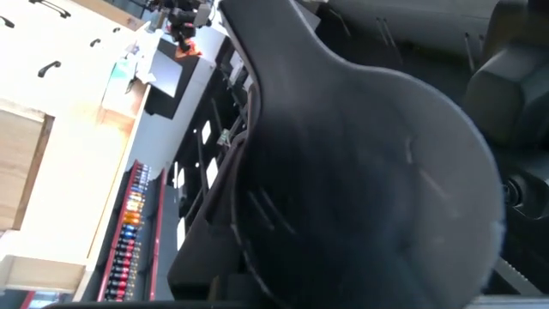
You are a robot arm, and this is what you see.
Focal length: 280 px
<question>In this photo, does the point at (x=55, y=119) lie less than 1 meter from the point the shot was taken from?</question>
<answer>yes</answer>
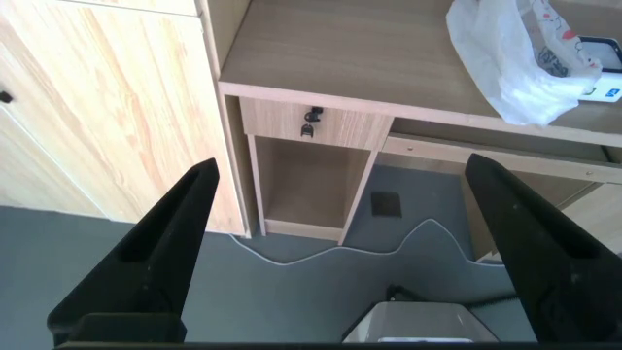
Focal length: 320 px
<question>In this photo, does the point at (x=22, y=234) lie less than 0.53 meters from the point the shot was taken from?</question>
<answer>no</answer>
